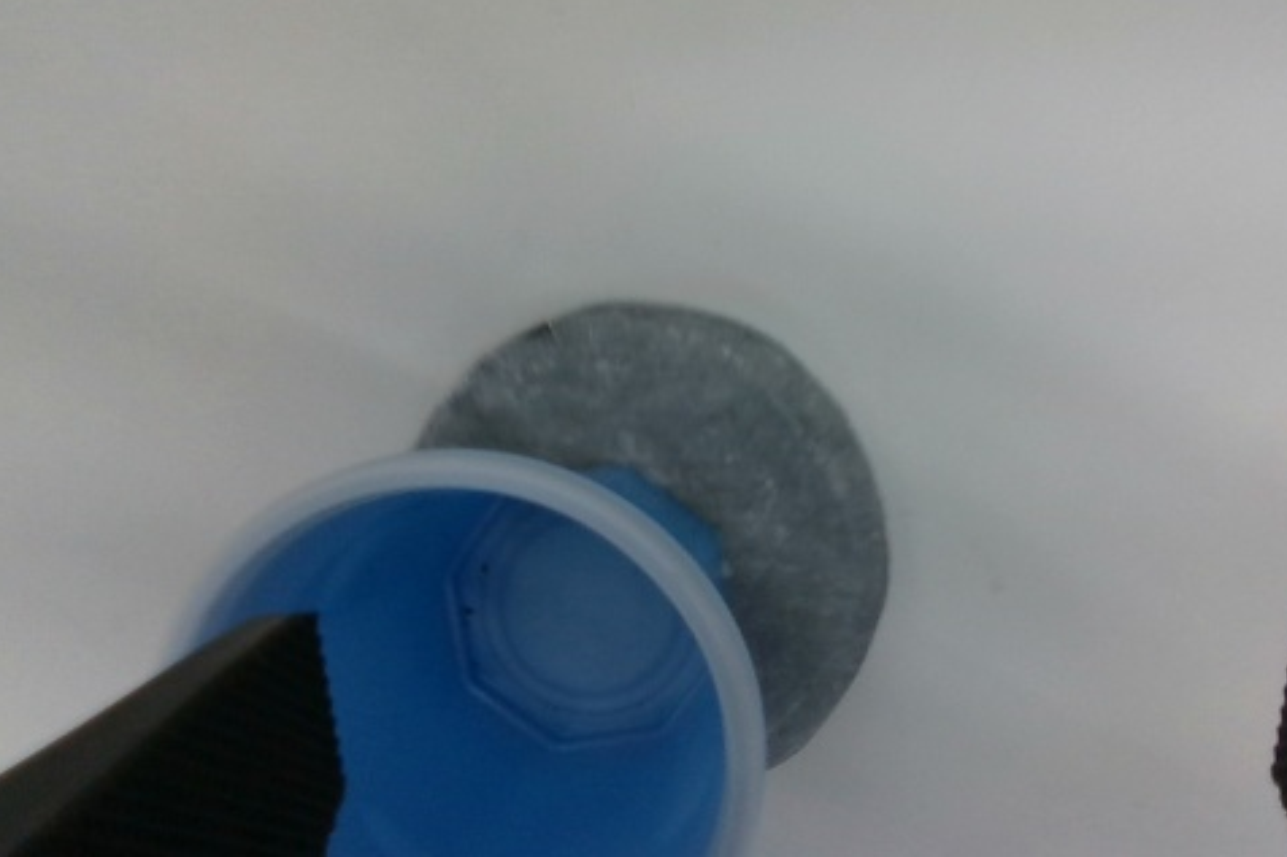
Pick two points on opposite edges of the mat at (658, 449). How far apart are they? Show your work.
True size ≈ 8.2 cm
Opposite edges: (527, 331), (872, 642)
Size in pixels = √((872 - 527)² + (642 - 331)²) = 464 px
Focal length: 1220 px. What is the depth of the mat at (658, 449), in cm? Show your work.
Distance = focal length · true size / size in pixels = 1220 · 8.2 / 464 = 21.6 cm
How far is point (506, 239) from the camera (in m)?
0.219
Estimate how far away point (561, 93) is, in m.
0.217
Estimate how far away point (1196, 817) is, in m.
0.218
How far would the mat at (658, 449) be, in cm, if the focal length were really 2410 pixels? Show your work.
Distance = focal length · true size / size in pixels = 2410 · 8.2 / 464 = 42.6 cm
